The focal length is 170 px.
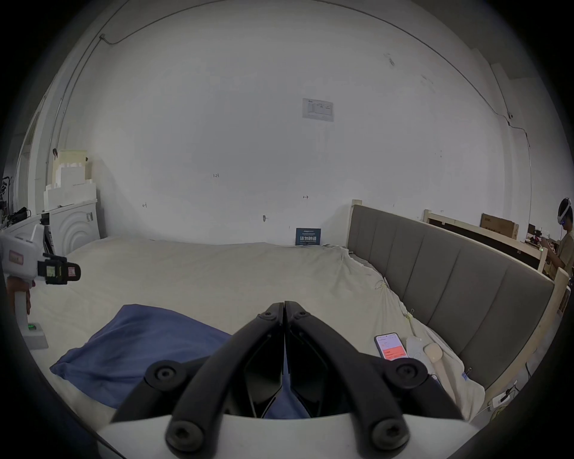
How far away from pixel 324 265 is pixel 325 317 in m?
0.36

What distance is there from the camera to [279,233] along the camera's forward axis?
3.823ft

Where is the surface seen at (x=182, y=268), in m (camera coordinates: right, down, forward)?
(-0.499, 0.183, 0.695)

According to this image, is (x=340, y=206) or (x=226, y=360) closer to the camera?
(x=226, y=360)

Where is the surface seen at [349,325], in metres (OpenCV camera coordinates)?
(0.184, 0.281, 0.430)

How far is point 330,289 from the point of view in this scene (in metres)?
0.61

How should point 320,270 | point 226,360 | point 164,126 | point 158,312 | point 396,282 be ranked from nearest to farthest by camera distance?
point 226,360 < point 158,312 < point 396,282 < point 320,270 < point 164,126

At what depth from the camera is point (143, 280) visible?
52.9 centimetres

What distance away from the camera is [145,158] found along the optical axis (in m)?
0.94

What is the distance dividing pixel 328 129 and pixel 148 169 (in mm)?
1365

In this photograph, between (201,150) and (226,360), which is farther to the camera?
(201,150)

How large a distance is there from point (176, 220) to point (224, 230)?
384mm

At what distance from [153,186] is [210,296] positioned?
3.419 ft

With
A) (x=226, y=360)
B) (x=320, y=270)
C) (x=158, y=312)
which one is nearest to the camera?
(x=226, y=360)

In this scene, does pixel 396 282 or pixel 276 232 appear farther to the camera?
pixel 276 232

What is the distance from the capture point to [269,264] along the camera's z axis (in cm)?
82.0

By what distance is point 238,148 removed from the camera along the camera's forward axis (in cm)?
100.5

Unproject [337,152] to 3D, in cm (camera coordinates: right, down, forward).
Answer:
(34.5, -53.1, 105.7)

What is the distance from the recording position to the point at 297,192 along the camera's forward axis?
1.11 m

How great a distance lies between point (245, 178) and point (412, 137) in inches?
55.42

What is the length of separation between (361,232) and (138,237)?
64.68 inches

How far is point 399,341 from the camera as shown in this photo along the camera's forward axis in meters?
0.34

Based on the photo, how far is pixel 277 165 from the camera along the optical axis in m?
1.05
